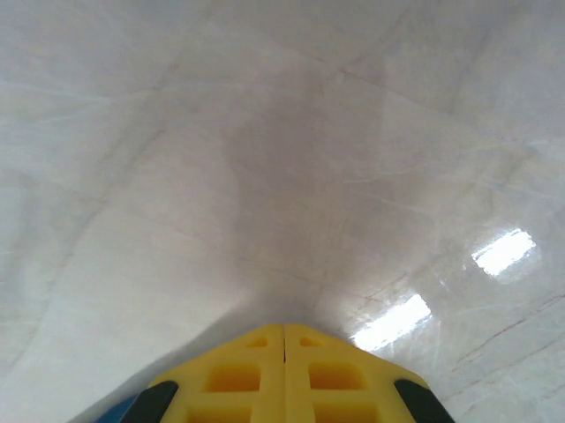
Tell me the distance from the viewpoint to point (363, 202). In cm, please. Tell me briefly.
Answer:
Depth: 9.3 centimeters.
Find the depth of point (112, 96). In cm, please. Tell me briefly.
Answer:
Its depth is about 9.2 centimeters.
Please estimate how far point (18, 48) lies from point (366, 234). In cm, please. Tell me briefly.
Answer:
Looks like 10.6 centimeters.
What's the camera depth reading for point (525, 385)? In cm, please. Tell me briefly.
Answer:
Roughly 10.4 centimeters.
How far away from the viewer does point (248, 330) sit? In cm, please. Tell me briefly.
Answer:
About 10.9 centimeters.
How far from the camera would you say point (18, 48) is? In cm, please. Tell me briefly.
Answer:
Point (18, 48) sits about 9.1 centimeters away.
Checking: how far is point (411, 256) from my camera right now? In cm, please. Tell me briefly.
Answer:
Point (411, 256) sits about 9.6 centimeters away.
